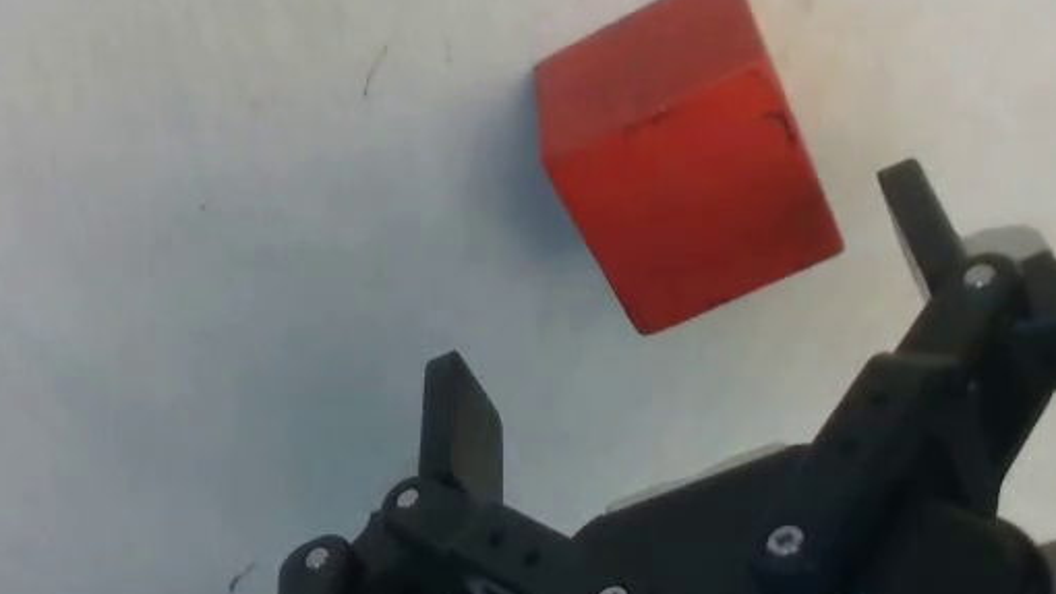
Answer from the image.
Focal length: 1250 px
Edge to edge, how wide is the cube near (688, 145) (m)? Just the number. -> 0.047
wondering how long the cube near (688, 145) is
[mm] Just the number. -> 68
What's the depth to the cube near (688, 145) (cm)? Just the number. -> 24.9
